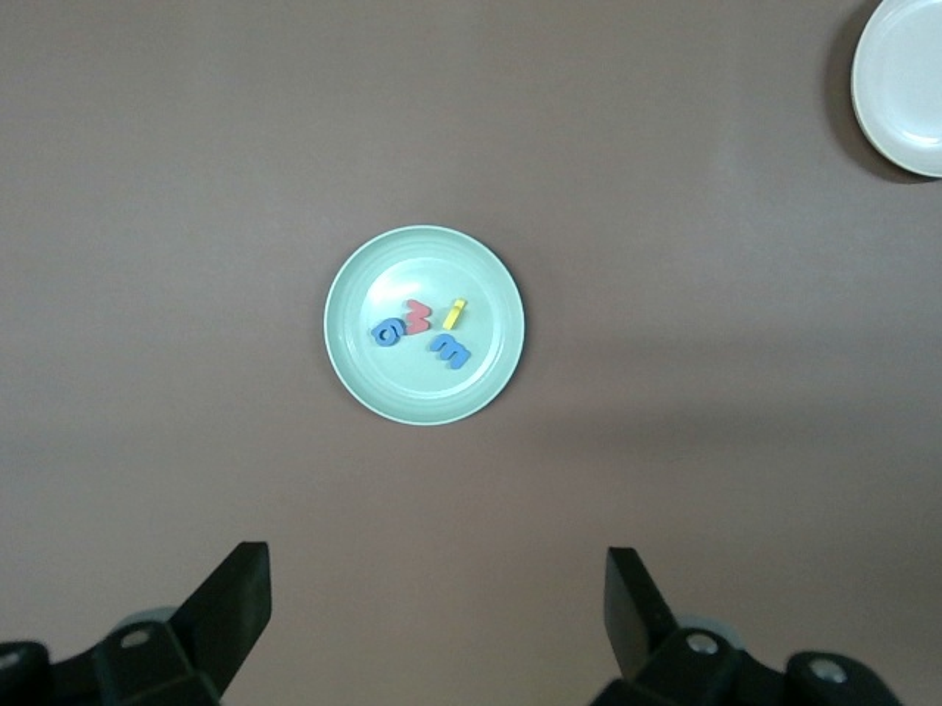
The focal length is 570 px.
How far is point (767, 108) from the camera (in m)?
0.568
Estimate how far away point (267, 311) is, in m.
0.590
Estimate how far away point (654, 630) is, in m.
0.114
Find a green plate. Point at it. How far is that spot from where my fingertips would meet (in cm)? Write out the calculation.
Where the fingertips would meet: pixel (439, 574), depth ≈ 16.4 cm
Green plate: pixel (414, 375), depth ≈ 59.3 cm
Ahead = object depth - fingertip depth = 59.3 - 16.4 = 42.9 cm
Right of the fingertips ≈ -5.3 cm
Down from the fingertips ≈ -4.5 cm
Distance = √(ahead² + right² + down²) = √(42.9² + (-5.3)² + (-4.5)²) = 43.5 cm
